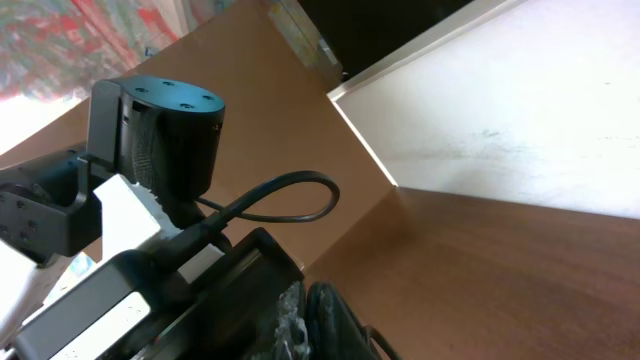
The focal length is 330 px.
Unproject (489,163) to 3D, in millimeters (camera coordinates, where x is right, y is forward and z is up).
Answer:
(351, 658, 32)

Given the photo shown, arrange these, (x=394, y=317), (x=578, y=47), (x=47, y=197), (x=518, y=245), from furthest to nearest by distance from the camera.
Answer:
(x=394, y=317) > (x=518, y=245) > (x=578, y=47) > (x=47, y=197)

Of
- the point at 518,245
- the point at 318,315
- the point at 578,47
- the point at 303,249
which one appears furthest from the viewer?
the point at 303,249

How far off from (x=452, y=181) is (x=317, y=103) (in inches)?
18.37

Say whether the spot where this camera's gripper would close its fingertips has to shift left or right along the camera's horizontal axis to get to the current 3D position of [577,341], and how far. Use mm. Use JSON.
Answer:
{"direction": "right", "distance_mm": 323}

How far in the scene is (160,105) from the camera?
0.556 feet

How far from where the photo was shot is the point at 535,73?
0.45m

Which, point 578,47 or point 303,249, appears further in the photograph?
point 303,249

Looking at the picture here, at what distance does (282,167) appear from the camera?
99.3cm

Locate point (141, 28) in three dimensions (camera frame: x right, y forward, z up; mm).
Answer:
(-1285, 2353, 1104)

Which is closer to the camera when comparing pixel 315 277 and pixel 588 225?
pixel 588 225

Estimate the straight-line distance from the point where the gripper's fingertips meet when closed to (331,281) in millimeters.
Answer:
829

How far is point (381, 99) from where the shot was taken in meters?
0.82

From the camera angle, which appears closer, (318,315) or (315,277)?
(318,315)

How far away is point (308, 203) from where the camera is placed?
102.2 centimetres

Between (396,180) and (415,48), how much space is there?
1.768 ft

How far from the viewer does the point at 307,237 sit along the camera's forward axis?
1.03 metres

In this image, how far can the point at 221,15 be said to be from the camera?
91.7 centimetres

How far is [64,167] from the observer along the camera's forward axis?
21.3 cm

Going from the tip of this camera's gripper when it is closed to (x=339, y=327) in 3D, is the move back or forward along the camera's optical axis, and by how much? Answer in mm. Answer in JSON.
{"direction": "back", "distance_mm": 29}

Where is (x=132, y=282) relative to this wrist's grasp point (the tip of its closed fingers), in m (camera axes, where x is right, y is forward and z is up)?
(-0.058, 0.007, 0.002)

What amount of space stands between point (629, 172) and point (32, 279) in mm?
666

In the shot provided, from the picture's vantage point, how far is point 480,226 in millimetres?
684

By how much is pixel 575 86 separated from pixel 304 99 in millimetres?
710

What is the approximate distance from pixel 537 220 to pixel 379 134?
1.568 ft

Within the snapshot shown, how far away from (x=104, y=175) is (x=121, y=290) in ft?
0.39

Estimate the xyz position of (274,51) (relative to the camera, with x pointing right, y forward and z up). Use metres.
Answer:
(-0.128, 0.973, 0.384)
